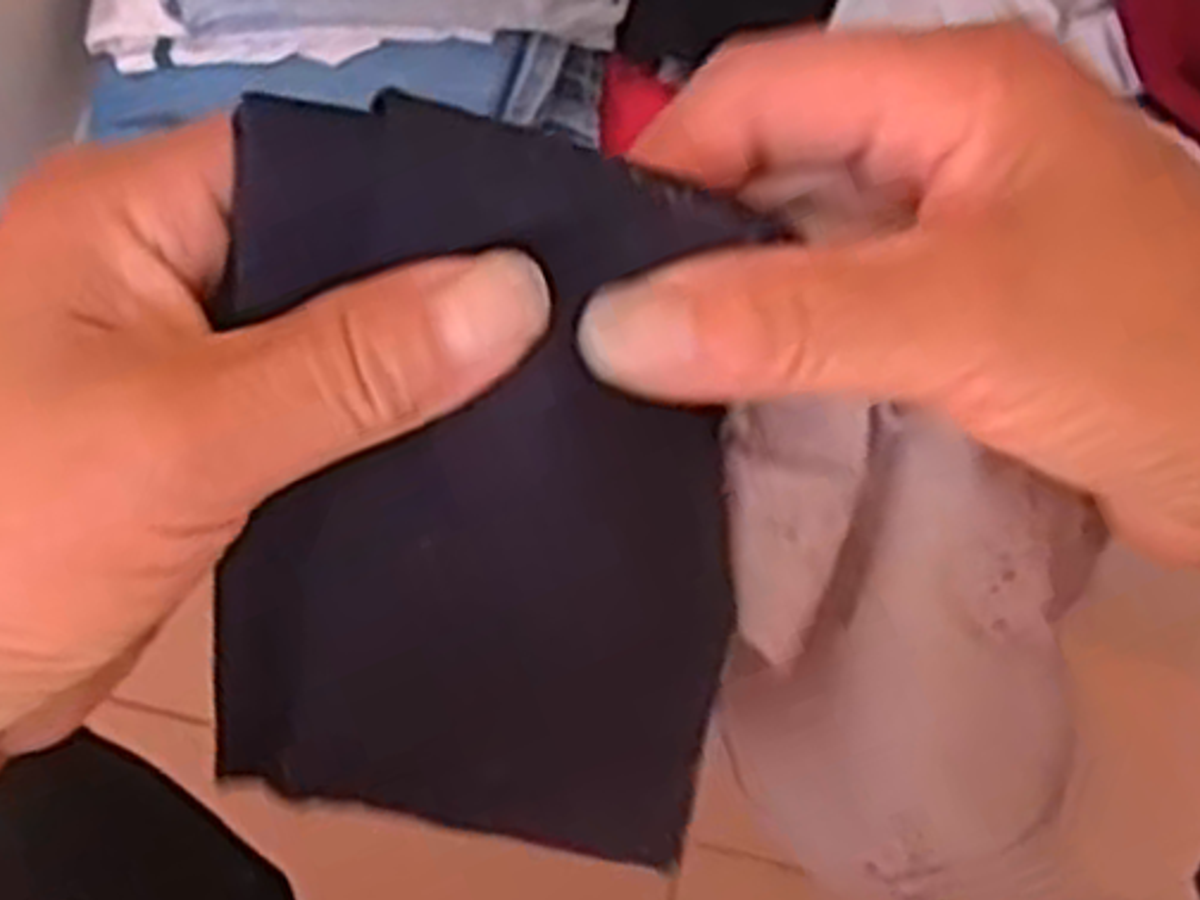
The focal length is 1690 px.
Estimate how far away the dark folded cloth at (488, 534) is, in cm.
26.4
